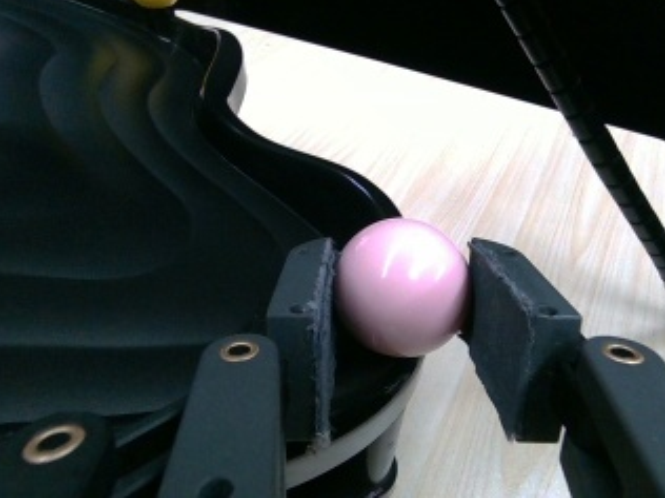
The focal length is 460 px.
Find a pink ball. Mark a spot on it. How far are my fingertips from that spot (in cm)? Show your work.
Where the fingertips would meet: pixel (401, 276), depth ≈ 11.4 cm
Pink ball: pixel (402, 284), depth ≈ 9.1 cm
Forward = object depth − fingertip depth = 9.1 − 11.4 = -2.3 cm
Right of the fingertips ≈ -0.2 cm
Down from the fingertips ≈ 0.0 cm
Straight-line distance = √(forward² + right² + down²) = √((-2.3)² + (-0.2)² + 0.0²) = 2.3 cm
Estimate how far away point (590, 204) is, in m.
0.342
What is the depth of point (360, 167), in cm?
35.7
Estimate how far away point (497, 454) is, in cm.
20.8
